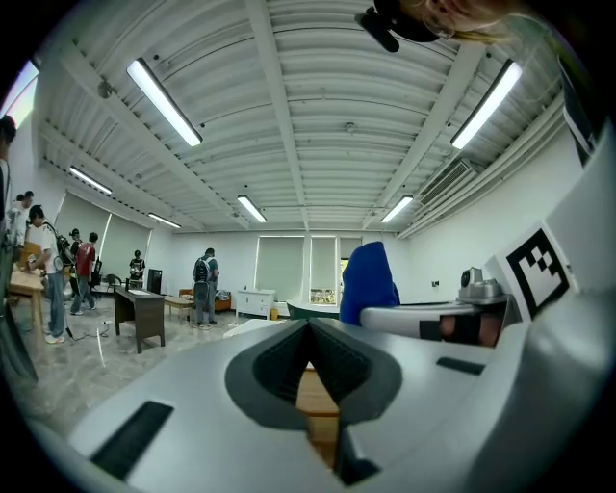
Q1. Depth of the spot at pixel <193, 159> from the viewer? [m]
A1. around 1.826 m

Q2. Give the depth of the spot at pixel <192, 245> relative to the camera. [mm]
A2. around 4510 mm

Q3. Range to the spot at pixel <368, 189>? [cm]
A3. around 272.3 cm

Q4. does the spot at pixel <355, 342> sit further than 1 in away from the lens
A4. yes

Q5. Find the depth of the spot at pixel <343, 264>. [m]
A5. around 4.473 m

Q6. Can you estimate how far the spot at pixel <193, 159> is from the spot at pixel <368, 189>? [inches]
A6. around 127.6 in

